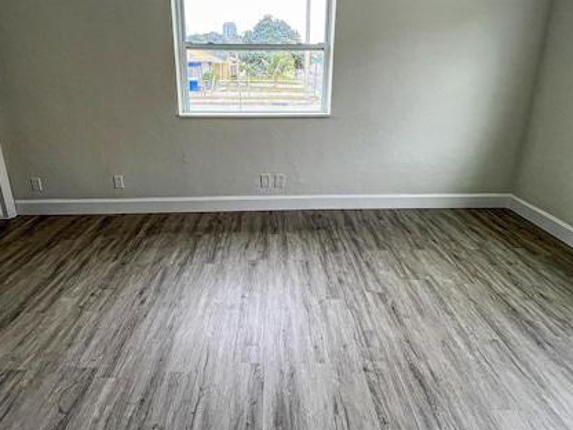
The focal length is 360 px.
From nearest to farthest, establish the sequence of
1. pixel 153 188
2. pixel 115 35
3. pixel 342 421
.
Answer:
pixel 342 421 → pixel 115 35 → pixel 153 188

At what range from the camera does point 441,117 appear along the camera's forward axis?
3390 millimetres

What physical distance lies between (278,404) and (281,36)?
9.19ft

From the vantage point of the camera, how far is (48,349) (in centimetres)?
189

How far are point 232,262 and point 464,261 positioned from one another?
1.76 meters

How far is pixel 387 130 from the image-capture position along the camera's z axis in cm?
340

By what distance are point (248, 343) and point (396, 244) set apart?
62.4 inches

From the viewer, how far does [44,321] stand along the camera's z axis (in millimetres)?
2071

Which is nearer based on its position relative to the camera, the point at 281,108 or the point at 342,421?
the point at 342,421

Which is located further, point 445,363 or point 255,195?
point 255,195

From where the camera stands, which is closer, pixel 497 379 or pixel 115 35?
pixel 497 379

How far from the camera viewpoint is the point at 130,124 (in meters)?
3.15

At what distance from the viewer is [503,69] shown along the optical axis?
3.24 metres

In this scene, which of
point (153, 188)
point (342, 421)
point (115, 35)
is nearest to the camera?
point (342, 421)

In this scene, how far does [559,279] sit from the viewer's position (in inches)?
104

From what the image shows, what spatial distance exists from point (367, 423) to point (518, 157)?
3128mm

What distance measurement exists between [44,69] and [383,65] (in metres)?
3.03

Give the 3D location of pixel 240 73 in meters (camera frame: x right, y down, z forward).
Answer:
(-0.43, -1.33, 3.14)

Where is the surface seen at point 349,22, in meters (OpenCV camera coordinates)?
(0.55, -1.71, 2.98)

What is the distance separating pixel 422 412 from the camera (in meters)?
1.66

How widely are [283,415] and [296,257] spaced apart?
1312mm

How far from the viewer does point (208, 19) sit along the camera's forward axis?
2936 mm

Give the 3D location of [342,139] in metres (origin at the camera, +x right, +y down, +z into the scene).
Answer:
(0.53, -0.75, 3.40)
